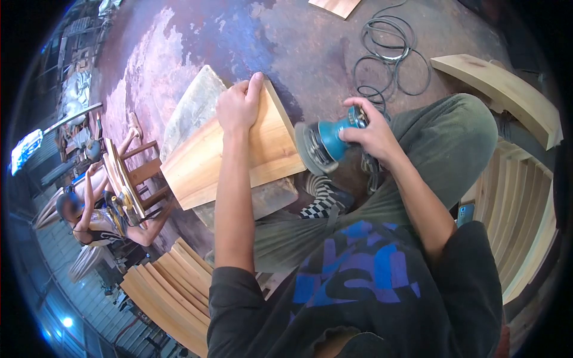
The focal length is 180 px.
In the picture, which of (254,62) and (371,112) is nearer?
(371,112)

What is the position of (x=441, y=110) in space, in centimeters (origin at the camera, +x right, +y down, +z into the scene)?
(27.7, -14.0, 22.2)

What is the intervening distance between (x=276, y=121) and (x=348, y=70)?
17.29 inches

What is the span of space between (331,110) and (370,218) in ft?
1.403

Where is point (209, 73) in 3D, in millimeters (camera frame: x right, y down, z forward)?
(-197, -282, 359)

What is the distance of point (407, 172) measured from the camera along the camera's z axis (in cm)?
25.4

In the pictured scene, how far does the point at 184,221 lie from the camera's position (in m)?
1.565

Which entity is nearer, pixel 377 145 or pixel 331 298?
pixel 331 298

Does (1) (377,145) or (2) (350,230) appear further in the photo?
(2) (350,230)

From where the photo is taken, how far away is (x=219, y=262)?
0.285 metres

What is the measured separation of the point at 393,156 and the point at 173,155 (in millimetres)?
597

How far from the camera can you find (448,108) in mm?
203

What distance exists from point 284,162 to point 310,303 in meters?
0.259

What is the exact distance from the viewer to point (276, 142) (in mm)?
349

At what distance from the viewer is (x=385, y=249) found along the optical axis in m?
0.244

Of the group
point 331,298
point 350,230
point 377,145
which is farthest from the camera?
point 350,230

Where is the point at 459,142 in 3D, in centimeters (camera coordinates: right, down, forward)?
(27.9, -7.3, 19.3)

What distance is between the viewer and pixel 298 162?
35.2 cm

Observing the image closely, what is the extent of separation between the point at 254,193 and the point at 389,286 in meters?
0.387

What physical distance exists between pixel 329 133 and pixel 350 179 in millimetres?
476

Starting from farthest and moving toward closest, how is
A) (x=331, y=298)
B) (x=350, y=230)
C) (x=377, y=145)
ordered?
(x=350, y=230), (x=377, y=145), (x=331, y=298)

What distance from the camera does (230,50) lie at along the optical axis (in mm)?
647

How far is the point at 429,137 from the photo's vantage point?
0.246 meters
